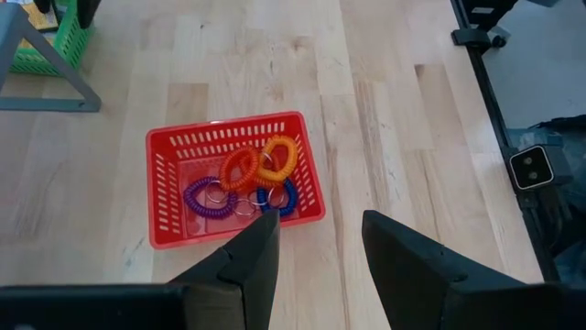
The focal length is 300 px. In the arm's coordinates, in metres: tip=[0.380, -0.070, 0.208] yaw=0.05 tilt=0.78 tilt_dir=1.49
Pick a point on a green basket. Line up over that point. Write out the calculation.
Green basket: pixel (71, 38)
Going straight down, the gripper lands at: (279, 271)
Error right in the picture ≈ -0.243 m
Error up in the picture ≈ 0.240 m
Picture right, in the arm's axes = (cos(yaw), sin(yaw)) = (cos(0.05), sin(0.05)) = (0.999, 0.050)
Picture up, in the arm's axes = (-sin(yaw), cos(yaw)) = (-0.050, 0.999)
Move = error right × picture right + error up × picture up = -0.243 × (0.999, 0.050) + 0.240 × (-0.050, 0.999) = (-0.255, 0.228) m
New position = tip + move = (0.380, -0.070) + (-0.255, 0.228) = (0.125, 0.158) m
Distance to move = √((-0.255)² + 0.228²) = 0.342 m
Lined up before the move (within 0.02 m)? 0.342 ≥ 0.02, so no
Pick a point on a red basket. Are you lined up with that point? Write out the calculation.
Red basket: pixel (188, 148)
Going straight down, the gripper lands at: (279, 271)
Error right in the picture ≈ -0.101 m
Error up in the picture ≈ 0.119 m
Picture right, in the arm's axes = (cos(yaw), sin(yaw)) = (cos(0.05), sin(0.05)) = (0.999, 0.050)
Picture up, in the arm's axes = (-sin(yaw), cos(yaw)) = (-0.050, 0.999)
Move = error right × picture right + error up × picture up = -0.101 × (0.999, 0.050) + 0.119 × (-0.050, 0.999) = (-0.107, 0.114) m
New position = tip + move = (0.380, -0.070) + (-0.107, 0.114) = (0.273, 0.044) m
Distance to move = √((-0.107)² + 0.114²) = 0.156 m
Lined up (within 0.02 m)? 0.156 ≥ 0.02, so no
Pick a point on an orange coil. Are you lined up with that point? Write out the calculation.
Orange coil: pixel (247, 151)
Going straight down, the gripper lands at: (279, 271)
Error right in the picture ≈ -0.039 m
Error up in the picture ≈ 0.120 m
Picture right, in the arm's axes = (cos(yaw), sin(yaw)) = (cos(0.05), sin(0.05)) = (0.999, 0.050)
Picture up, in the arm's axes = (-sin(yaw), cos(yaw)) = (-0.050, 0.999)
Move = error right × picture right + error up × picture up = -0.039 × (0.999, 0.050) + 0.120 × (-0.050, 0.999) = (-0.045, 0.118) m
New position = tip + move = (0.380, -0.070) + (-0.045, 0.118) = (0.335, 0.048) m
Distance to move = √((-0.045)² + 0.118²) = 0.126 m
Lined up (within 0.02 m)? 0.126 ≥ 0.02, so no
